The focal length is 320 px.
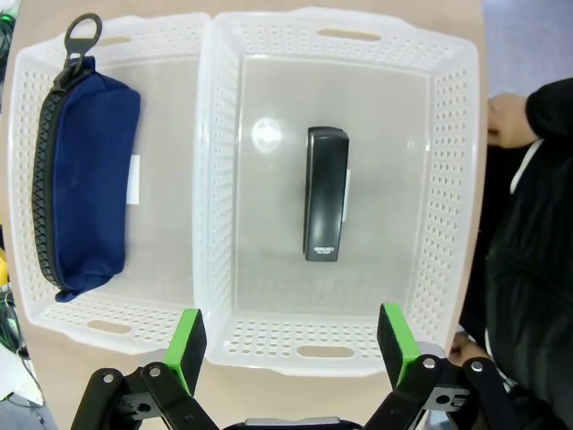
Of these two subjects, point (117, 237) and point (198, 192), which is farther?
point (117, 237)

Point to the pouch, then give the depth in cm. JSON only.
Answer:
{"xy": [83, 179], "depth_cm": 25.2}

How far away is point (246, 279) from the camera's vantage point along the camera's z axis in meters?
0.32

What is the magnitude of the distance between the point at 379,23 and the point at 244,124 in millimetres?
153

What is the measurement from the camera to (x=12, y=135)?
228 millimetres

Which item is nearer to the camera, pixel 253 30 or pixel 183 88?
pixel 253 30

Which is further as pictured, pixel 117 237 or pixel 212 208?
pixel 117 237

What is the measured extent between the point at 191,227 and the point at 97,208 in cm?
9.7

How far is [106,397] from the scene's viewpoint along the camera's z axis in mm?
81

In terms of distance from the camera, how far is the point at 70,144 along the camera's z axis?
0.742 ft

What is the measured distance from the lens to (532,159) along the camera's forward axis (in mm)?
332

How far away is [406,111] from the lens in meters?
0.29

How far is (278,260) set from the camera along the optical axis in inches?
12.56

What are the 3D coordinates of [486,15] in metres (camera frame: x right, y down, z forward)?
(0.899, -0.930, 1.053)

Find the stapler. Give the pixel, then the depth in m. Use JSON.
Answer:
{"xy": [327, 206], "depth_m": 0.259}

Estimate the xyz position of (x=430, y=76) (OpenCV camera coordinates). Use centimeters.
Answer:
(13.9, -14.1, 27.4)

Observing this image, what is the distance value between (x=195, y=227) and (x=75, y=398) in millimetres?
393

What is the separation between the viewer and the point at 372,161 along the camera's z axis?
0.978 feet

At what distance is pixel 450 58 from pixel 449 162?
0.09 metres
